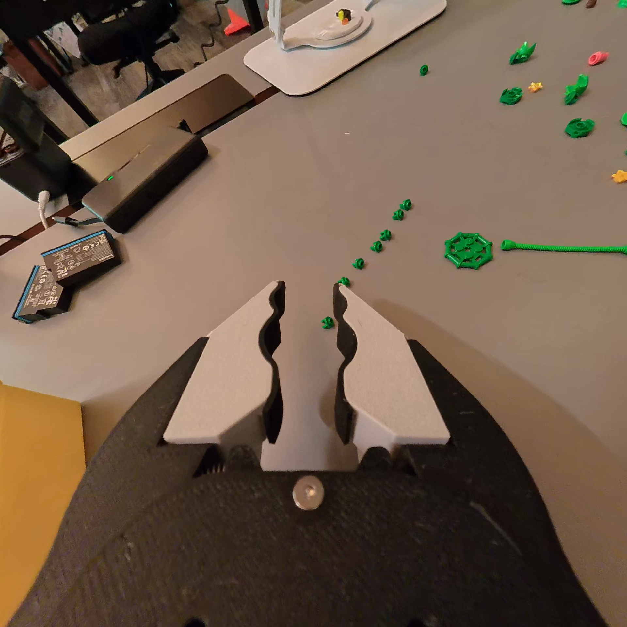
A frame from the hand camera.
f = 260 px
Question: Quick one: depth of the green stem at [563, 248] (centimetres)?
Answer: Maybe 16.3 centimetres.

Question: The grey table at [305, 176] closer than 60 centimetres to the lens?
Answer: Yes.

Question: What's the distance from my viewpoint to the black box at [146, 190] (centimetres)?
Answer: That's 25.8 centimetres.

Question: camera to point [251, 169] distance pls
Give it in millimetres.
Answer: Roughly 265 millimetres from the viewpoint.

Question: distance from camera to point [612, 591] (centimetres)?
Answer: Depth: 10.5 centimetres.

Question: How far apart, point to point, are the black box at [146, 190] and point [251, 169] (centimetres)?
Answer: 10.5 centimetres

